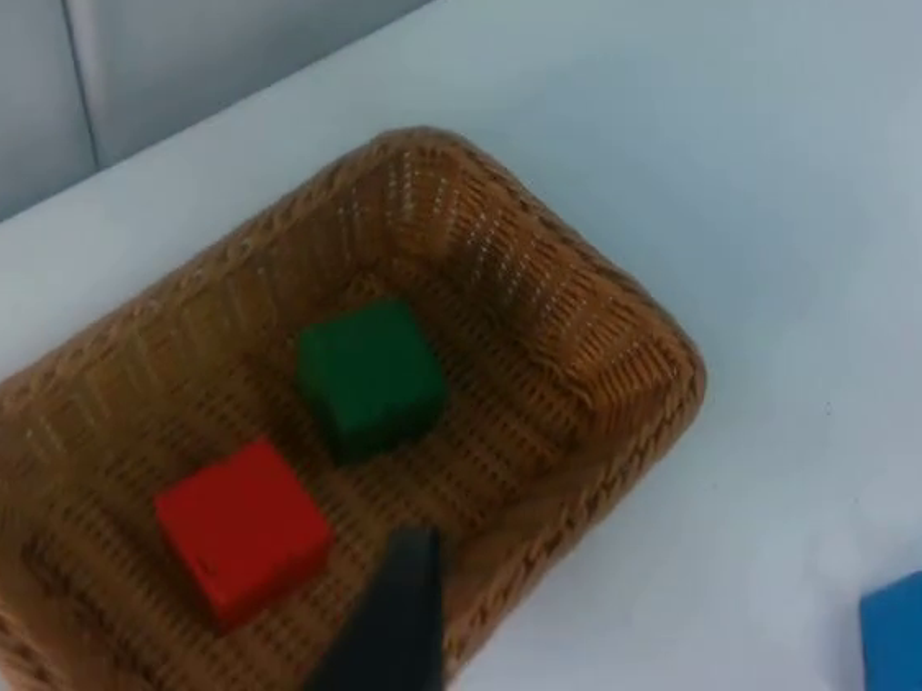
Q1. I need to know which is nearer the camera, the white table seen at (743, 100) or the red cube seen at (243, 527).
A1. the red cube

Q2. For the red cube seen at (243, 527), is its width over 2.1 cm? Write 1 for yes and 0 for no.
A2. 1

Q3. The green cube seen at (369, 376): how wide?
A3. about 6.0 cm

